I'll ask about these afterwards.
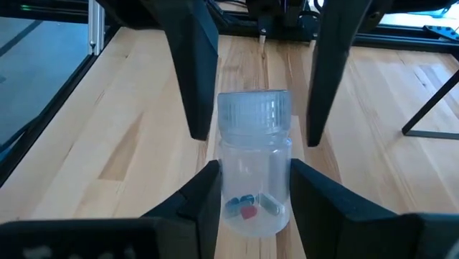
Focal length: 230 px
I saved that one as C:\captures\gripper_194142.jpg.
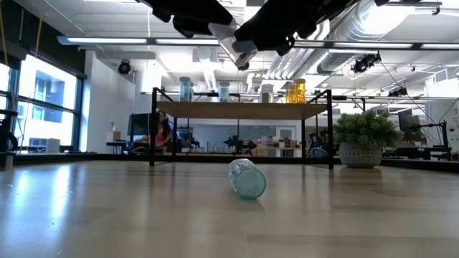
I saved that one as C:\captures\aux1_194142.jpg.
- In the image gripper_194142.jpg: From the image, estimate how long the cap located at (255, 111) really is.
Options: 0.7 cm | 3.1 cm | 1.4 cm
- 3.1 cm
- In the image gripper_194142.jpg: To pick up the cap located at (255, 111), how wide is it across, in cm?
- 1.8 cm
